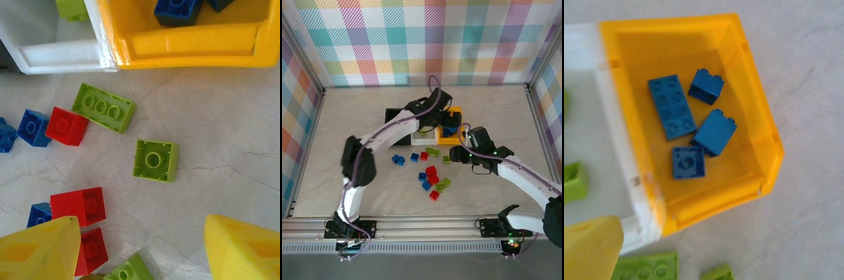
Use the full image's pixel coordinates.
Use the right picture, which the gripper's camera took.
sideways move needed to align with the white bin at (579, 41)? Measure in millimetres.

Left by 116 mm.

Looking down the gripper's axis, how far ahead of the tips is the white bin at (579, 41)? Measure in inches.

Roughly 5 in.

